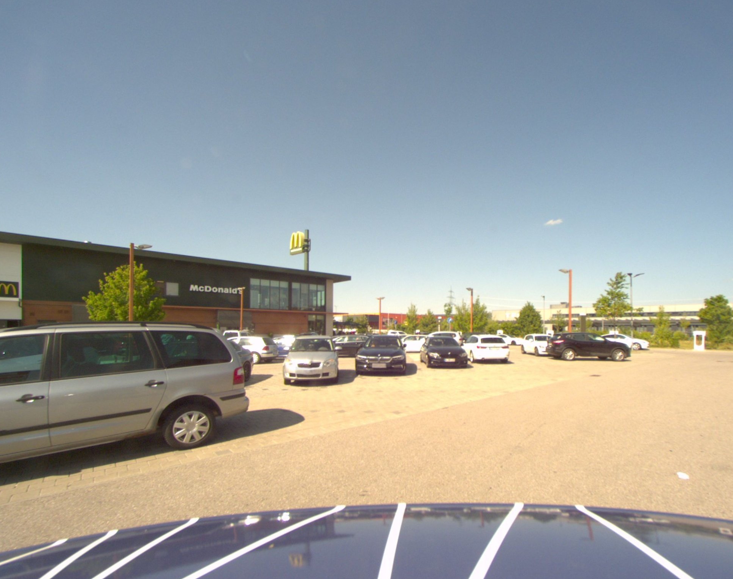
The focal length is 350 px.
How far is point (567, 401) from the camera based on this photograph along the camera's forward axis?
764 centimetres

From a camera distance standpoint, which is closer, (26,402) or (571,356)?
(26,402)

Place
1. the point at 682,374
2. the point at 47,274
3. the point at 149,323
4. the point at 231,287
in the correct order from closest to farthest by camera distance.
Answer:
the point at 682,374, the point at 149,323, the point at 47,274, the point at 231,287

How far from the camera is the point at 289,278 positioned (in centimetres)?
4660

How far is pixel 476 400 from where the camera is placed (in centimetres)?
824

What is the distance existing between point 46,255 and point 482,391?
130 feet

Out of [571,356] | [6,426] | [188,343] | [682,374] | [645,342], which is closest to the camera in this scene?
[6,426]

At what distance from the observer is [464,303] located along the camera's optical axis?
3673 cm

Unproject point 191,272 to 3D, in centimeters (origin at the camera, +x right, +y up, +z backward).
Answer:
(-1851, 156, -4019)

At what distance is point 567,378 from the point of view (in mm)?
11483

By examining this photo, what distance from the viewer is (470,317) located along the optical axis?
114 ft

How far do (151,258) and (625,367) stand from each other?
134ft

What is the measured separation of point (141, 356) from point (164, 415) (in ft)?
2.66

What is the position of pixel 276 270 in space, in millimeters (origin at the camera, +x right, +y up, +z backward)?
(-10476, 2096, -43849)

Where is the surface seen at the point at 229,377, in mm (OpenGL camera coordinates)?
(-1989, -1320, -5253)

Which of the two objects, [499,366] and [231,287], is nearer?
[499,366]

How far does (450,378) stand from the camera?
40.1ft

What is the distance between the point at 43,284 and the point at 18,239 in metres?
4.01

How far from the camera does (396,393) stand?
9571 millimetres

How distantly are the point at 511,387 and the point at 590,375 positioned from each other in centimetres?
475

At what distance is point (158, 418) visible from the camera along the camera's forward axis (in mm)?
4630

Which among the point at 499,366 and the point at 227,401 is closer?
the point at 227,401

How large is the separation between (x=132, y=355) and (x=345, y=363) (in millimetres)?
14423
